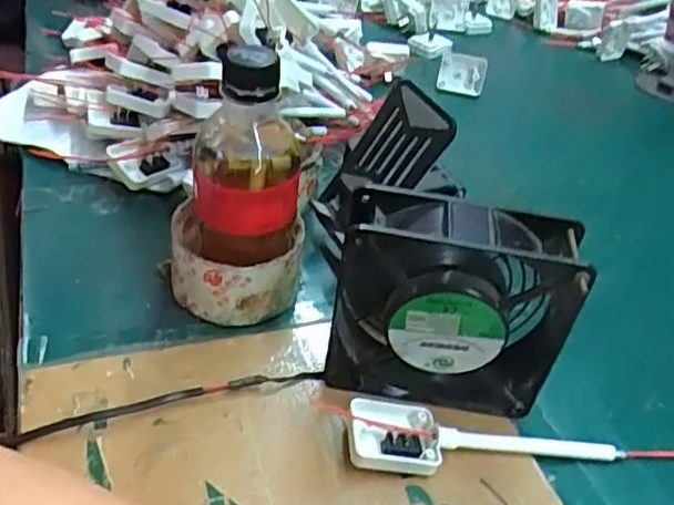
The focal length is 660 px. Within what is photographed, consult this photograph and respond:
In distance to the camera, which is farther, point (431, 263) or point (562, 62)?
point (562, 62)

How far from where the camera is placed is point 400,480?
13.50 inches

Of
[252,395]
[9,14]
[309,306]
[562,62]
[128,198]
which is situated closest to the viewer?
[252,395]

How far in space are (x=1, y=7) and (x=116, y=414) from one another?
2.743ft

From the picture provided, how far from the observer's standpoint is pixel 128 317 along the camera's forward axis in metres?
0.41

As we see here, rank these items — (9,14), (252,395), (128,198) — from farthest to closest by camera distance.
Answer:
(9,14)
(128,198)
(252,395)

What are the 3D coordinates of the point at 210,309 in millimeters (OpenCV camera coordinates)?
(-78, 35, 406)

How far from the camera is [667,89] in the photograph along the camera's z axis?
73.8cm

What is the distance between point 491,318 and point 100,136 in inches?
13.42

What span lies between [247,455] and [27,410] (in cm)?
11.9

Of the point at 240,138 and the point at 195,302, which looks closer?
the point at 240,138

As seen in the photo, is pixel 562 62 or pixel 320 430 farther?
pixel 562 62

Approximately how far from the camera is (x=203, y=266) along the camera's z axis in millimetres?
385

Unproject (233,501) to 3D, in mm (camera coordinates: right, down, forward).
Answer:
(-51, 123, 324)

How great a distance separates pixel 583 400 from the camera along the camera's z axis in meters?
0.40

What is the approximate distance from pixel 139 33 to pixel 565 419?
410 millimetres

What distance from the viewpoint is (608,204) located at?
53.3cm

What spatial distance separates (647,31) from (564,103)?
0.21 metres

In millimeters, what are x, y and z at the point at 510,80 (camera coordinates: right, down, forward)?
(189, -188, 716)

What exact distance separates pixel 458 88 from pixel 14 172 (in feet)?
1.59

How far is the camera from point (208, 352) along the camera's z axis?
391 millimetres

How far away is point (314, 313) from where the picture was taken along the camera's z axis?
43.7 centimetres

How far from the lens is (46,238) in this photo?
0.45m
